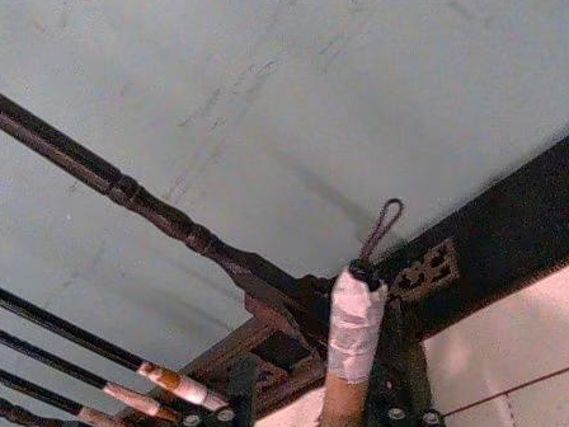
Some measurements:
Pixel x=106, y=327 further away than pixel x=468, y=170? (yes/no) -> Yes.
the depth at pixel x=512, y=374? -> 9.9 inches.
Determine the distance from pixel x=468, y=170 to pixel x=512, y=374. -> 5.8 inches.
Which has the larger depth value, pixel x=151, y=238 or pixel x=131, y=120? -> Pixel x=151, y=238.
